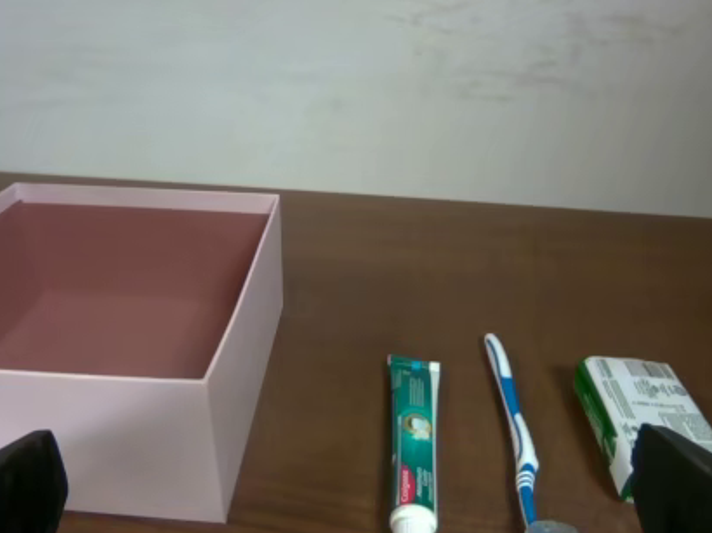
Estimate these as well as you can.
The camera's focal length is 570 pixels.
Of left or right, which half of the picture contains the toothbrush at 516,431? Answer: right
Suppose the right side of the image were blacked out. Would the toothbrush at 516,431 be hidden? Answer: yes
